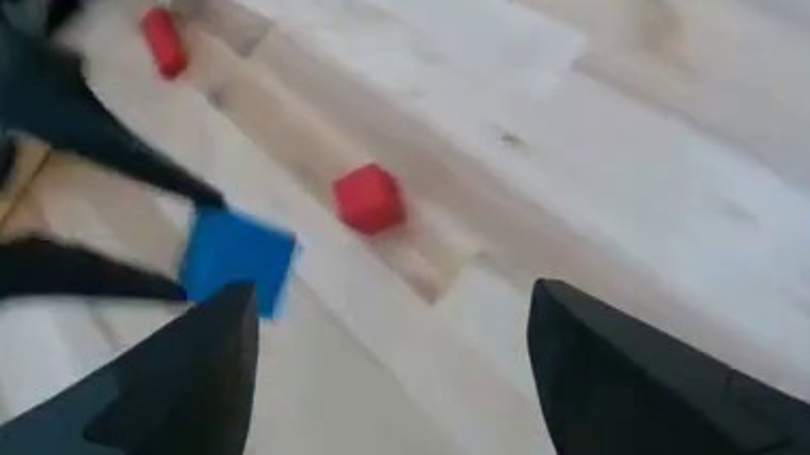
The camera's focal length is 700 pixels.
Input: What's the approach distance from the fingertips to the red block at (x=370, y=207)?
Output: It's 0.279 m.
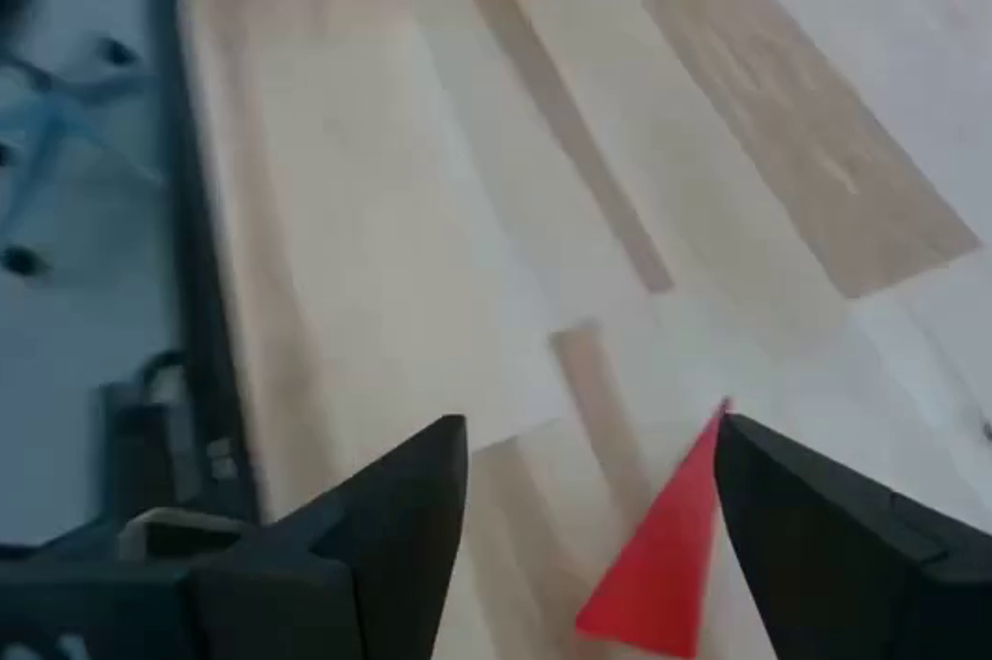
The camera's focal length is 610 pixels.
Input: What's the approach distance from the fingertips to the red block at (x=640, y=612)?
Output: It's 0.026 m.
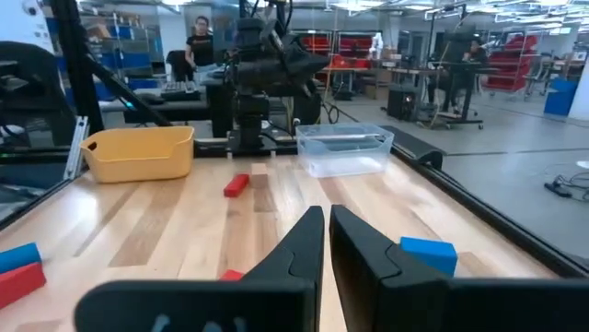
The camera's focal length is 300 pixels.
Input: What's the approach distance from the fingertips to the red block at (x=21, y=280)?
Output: It's 0.154 m.
